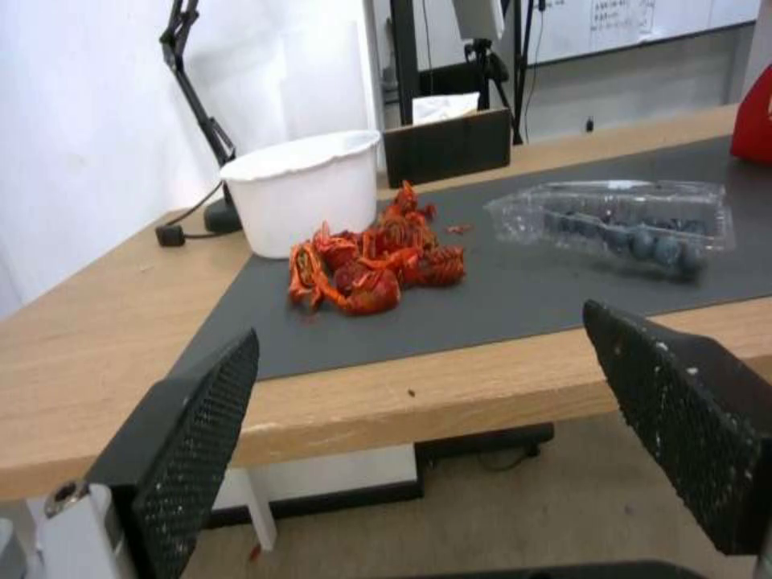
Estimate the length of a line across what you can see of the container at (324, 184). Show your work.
Actual size: about 18.6 cm
Opposite edges: (239, 215), (376, 166)
Apparent size = sqrt((376 - 239)^2 + (215 - 166)^2) = 145 px
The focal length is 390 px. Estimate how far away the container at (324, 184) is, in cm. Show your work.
Depth = focal length * actual size / apparent size = 390 * 18.6 / 145 = 50.0 cm
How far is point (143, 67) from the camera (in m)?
0.810
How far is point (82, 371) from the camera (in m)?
0.380
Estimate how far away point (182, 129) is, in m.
0.851
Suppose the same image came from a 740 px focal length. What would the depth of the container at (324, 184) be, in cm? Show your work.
Depth = focal length * actual size / apparent size = 740 * 18.6 / 145 = 94.9 cm
